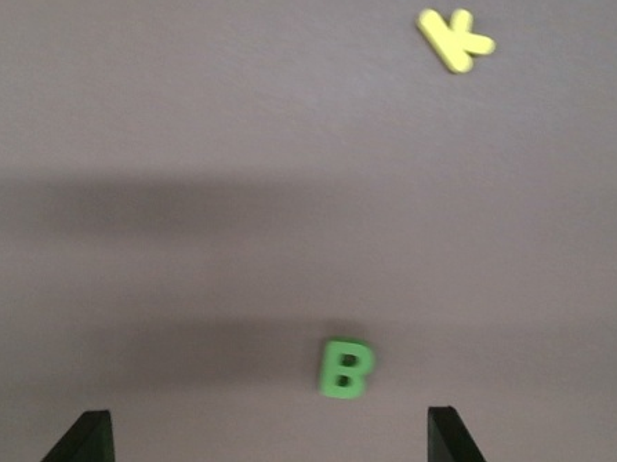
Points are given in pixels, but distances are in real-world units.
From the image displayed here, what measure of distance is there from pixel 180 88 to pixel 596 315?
0.246 meters

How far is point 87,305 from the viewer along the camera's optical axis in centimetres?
27.1

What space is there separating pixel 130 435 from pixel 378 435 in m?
0.134

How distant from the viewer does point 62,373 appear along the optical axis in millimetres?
276

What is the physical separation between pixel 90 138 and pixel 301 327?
14.1 centimetres

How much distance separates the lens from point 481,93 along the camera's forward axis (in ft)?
0.858

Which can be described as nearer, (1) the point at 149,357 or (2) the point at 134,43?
(2) the point at 134,43

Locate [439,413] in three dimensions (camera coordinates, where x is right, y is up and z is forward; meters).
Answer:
(0.034, -0.048, 0.141)

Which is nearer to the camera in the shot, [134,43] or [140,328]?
[134,43]

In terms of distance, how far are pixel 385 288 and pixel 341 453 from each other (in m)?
0.096

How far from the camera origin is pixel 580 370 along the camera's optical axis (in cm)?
29.2

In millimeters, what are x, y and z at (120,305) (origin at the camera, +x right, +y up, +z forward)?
(-95, -38, 271)

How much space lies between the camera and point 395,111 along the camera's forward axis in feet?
0.857

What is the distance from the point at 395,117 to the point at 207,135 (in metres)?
0.092

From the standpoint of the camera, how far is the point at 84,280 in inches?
10.56

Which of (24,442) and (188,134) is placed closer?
(188,134)

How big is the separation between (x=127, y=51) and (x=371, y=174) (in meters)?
0.131

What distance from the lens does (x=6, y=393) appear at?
0.277 metres

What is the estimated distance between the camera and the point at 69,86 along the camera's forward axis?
0.822ft

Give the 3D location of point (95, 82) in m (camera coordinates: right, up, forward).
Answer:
(-0.101, 0.071, 0.251)

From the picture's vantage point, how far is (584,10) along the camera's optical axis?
25.7cm
